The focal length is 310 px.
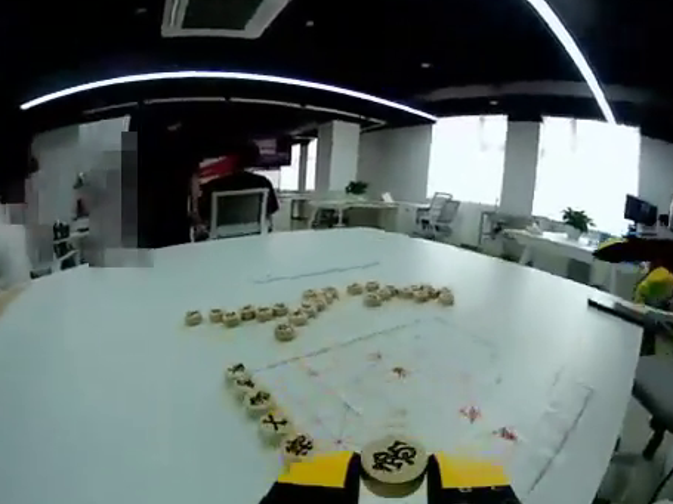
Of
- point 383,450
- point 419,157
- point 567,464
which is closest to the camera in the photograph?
point 383,450

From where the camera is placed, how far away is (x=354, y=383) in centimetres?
26.7

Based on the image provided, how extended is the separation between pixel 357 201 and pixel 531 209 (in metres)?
2.76

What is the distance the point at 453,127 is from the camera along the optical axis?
5.37m

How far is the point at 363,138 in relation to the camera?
731.3cm

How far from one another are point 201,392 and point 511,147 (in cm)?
552.0

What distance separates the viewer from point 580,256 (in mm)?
1674

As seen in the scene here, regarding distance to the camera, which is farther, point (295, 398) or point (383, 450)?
point (295, 398)

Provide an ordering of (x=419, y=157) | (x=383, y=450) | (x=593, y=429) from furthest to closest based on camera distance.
(x=419, y=157)
(x=593, y=429)
(x=383, y=450)

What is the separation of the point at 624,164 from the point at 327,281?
4.84m

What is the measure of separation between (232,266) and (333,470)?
0.66 m

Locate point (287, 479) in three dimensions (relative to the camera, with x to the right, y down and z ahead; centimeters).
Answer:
(-1.8, 6.9, 7.7)

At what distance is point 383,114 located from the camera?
611.7 centimetres

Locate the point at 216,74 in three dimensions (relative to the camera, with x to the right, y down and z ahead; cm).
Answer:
(-164.7, -241.4, 345.6)

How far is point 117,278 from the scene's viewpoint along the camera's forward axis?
0.62m

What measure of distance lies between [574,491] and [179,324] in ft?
1.55

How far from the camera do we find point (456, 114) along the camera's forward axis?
520.2 centimetres

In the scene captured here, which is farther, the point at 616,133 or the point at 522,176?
the point at 522,176

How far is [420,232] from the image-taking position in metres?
4.58

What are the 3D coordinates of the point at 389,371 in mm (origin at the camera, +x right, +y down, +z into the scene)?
(51, 117, 286)

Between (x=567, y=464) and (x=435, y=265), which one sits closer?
(x=567, y=464)

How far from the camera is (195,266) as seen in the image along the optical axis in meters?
0.70

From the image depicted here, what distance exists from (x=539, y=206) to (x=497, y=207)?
2.469 feet
